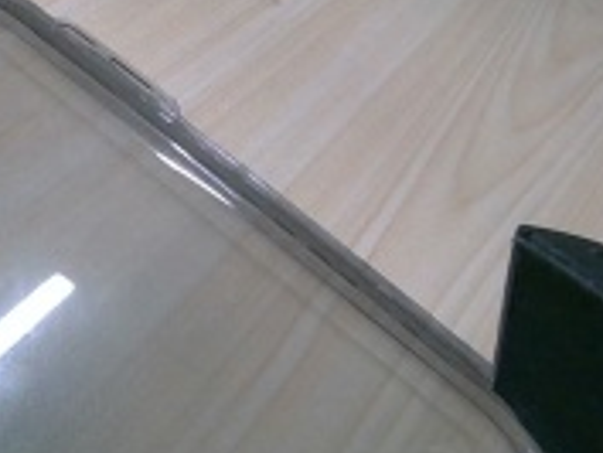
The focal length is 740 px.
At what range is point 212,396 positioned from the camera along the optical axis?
14.9cm

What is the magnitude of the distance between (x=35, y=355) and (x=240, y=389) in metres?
0.042

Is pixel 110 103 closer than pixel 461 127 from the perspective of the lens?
Yes

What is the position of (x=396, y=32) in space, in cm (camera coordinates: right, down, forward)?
(2.8, -6.0, 24.0)

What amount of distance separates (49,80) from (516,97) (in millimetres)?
143

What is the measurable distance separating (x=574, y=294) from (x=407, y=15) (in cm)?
17.6

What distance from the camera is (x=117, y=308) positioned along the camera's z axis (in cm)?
15.1

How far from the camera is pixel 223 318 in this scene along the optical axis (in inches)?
6.29

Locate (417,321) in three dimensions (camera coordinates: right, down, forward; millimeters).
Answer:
(25, 22, 177)

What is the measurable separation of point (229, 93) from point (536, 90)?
104 millimetres

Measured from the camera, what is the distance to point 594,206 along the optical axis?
0.229 m

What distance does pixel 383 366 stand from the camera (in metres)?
0.169

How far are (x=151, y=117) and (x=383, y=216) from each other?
64mm

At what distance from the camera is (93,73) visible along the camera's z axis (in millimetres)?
182

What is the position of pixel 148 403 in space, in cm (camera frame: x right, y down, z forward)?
(-3.0, 3.5, 14.2)

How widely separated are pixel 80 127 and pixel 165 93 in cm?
2.6

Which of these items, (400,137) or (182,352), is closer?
(182,352)

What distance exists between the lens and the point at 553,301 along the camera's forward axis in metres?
0.090

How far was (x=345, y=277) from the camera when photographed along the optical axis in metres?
0.179

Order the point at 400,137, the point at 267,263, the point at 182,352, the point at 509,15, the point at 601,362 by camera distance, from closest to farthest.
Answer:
the point at 601,362 < the point at 182,352 < the point at 267,263 < the point at 400,137 < the point at 509,15

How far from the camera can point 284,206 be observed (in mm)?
181

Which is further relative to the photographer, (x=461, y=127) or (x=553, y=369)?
(x=461, y=127)

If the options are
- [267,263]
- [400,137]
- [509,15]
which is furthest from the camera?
[509,15]
